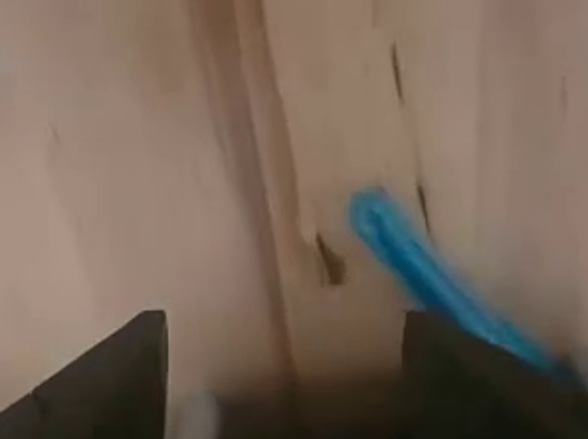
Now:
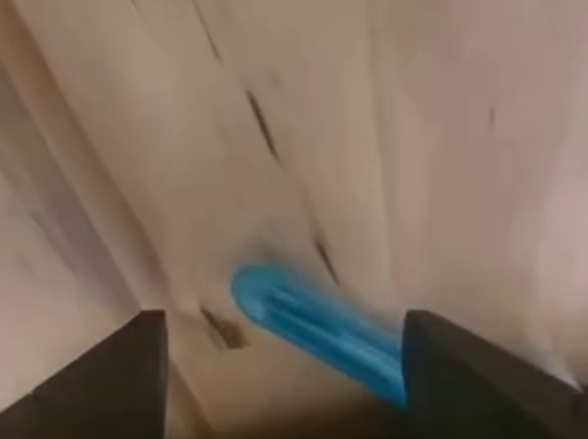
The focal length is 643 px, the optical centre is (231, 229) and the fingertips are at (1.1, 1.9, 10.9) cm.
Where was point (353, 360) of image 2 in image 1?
[441, 303]
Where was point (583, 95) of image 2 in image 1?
out of view
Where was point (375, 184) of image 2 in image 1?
[471, 138]
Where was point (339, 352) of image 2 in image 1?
[425, 289]
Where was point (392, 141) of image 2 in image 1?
[488, 100]
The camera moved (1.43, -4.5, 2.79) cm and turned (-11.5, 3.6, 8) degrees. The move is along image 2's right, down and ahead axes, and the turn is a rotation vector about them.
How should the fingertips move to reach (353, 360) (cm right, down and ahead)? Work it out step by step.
Same point in image 1: (441, 303)
Lens distortion: small
With the camera's turn undone = (441, 303) rotated by (11.5, -3.6, -8) degrees = (397, 147)
Disparity in y = 147 - 360 = -213 px
Pixels from centre = 147 - 229 = -82 px
Depth = (focal length * move down - pixels from centre * move ahead) / disparity = (643 * (-4.5) - (-82) * 2.79) / (-213) = (-2893.5 - (-228.78)) / (-213) = -2664.72 / (-213) = 12.5 cm
Right of the camera = (x - centre x) * depth / focal length = (353 - 231) * 12.5 / 643 = 2.4 cm
Down from the camera = (y - centre y) * depth / focal length = (360 - 229) * 12.5 / 643 = 2.5 cm
Offset = (right, down, depth) - fingertips = (2.4, 2.5, 12.5) - (1.1, 1.9, 10.9) = (1.3, 0.6, 1.6) cm
Between the fingers? maybe
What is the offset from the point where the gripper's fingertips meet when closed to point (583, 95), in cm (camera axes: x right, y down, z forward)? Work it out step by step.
Same point in image 1: out of view, so can't triangulate
Depth by eye ~ 9.6 cm
Right of the camera = (x - centre x) * depth / focal length = (583 - 231) * 9.6 / 643 = 5.3 cm
Down from the camera = (y - centre y) * depth / focal length = (95 - 229) * 9.6 / 643 = -2.0 cm
Offset = (right, down, depth) - fingertips = (5.3, -2.0, 9.6) - (1.1, 1.9, 10.9) = (4.2, -3.9, -1.3) cm
Between the fingers? no
